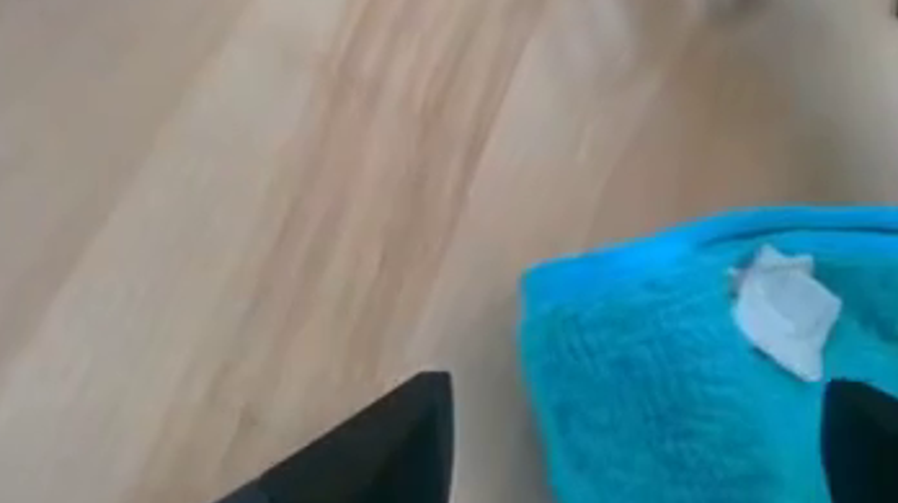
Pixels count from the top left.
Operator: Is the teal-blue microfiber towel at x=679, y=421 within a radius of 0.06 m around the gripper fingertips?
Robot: Yes.
